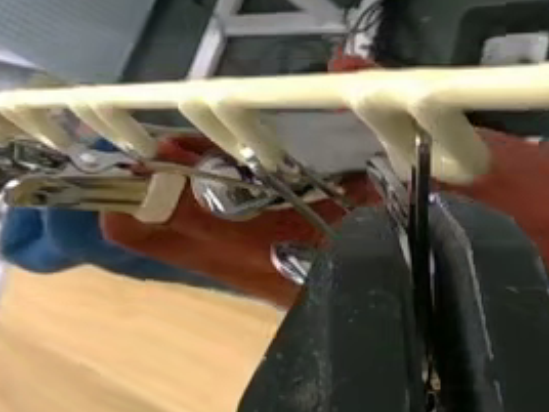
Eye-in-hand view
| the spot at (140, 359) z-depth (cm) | 55.1 |
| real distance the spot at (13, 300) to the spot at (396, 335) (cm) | 67.4 |
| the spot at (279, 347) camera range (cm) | 7.6 |
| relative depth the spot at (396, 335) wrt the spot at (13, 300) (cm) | -63.0 |
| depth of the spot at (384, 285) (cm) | 7.6 |
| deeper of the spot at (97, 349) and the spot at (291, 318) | spot at (97, 349) |
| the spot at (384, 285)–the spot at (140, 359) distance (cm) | 49.5 |
